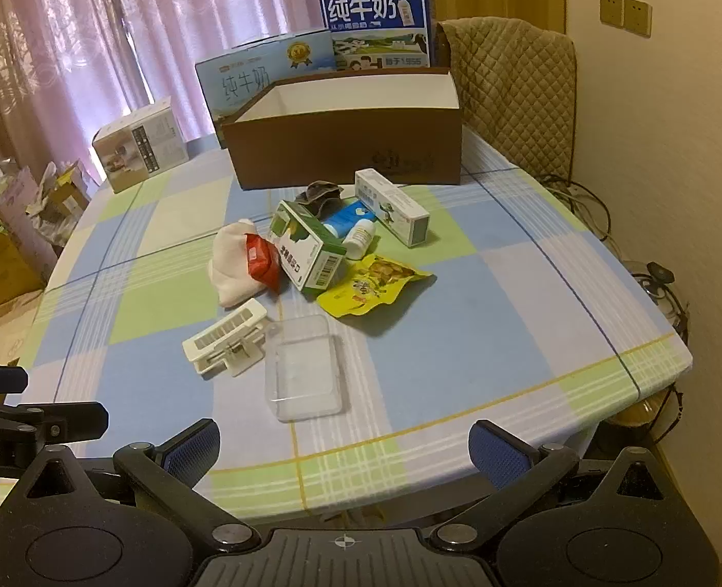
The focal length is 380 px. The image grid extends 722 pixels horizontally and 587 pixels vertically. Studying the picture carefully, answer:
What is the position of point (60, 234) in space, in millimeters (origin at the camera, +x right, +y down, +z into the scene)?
(-1042, -236, 1032)

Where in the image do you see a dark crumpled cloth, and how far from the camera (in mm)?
(318, 193), 474 mm

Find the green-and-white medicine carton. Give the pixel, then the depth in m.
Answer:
[311, 245], 0.374 m

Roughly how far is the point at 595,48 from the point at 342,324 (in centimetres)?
101.8

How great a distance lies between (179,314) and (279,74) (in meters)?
0.545

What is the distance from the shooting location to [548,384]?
294 mm

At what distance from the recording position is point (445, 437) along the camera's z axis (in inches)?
10.82

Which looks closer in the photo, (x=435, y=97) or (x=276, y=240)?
(x=276, y=240)

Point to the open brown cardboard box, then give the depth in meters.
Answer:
(345, 145), 0.512 meters

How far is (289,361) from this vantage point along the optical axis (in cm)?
34.2

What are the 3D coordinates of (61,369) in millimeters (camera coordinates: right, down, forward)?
(-373, 85, 365)

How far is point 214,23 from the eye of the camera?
1264 millimetres

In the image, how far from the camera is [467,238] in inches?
17.38

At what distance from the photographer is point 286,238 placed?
41.3cm

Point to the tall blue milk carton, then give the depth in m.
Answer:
[376,23], 0.659 m

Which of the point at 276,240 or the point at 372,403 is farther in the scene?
the point at 276,240

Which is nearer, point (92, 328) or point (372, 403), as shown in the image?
point (372, 403)

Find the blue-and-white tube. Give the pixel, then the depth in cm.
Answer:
[345,219], 47.1 cm

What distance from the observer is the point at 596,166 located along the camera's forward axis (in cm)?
91.9

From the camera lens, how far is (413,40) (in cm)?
66.6

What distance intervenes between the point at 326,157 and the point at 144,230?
0.321 metres

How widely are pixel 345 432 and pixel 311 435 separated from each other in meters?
0.027
